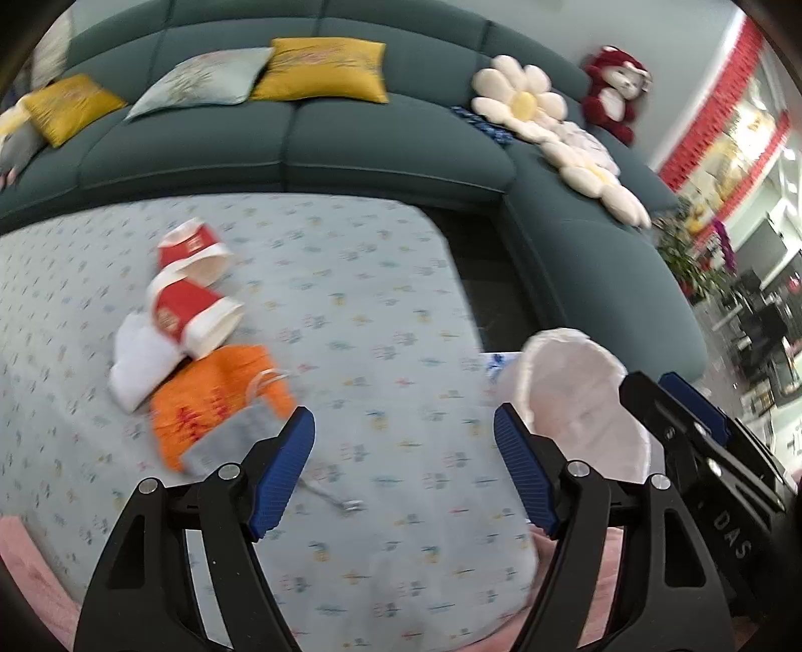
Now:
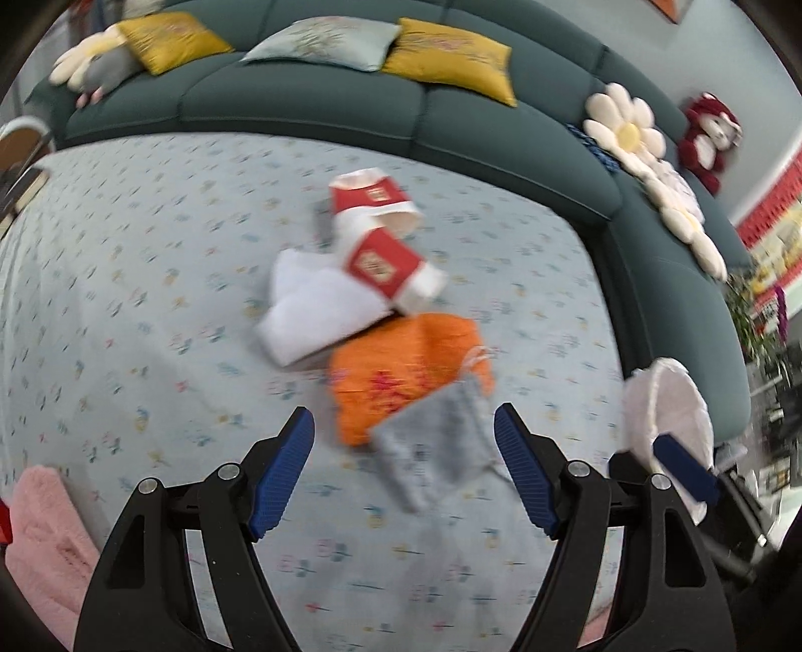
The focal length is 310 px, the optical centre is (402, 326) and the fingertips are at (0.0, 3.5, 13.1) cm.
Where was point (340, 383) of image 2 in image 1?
[156, 421]
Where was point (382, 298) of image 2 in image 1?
[174, 345]
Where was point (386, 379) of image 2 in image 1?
[187, 413]
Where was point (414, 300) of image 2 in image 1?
[195, 342]
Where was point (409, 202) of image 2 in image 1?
[219, 244]
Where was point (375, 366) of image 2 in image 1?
[178, 404]
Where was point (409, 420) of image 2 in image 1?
[209, 445]
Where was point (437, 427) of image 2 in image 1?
[234, 449]
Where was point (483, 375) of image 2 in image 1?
[275, 397]
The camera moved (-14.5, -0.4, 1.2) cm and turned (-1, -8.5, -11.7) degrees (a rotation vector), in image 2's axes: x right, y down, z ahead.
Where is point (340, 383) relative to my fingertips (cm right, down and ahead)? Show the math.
In image 1: (156, 421)
Lens distortion: too large to triangulate
Estimated depth ~ 20.5 cm
Right of the camera ~ -4.2 cm
Down from the camera ~ 3.9 cm
Offset = (right, down, depth) - fingertips = (-4.2, 3.9, 20.5) - (0.0, 3.5, 13.1) = (-4.2, 0.4, 7.4) cm
Would the fingertips close on that exact spot? no
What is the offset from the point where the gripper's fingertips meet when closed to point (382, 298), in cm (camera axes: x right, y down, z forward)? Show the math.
In image 1: (174, 345)
Lens distortion: too large to triangulate
Estimated depth ~ 22.6 cm
Right of the camera = (x - centre x) * depth / focal length = (382 - 402) * 22.6 / 310 = -1.5 cm
Down from the camera = (y - centre y) * depth / focal length = (298 - 326) * 22.6 / 310 = -2.0 cm
Offset = (right, down, depth) - fingertips = (-1.5, -2.0, 22.6) - (0.0, 3.5, 13.1) = (-1.5, -5.5, 9.5) cm
Would the fingertips close on that exact spot? no
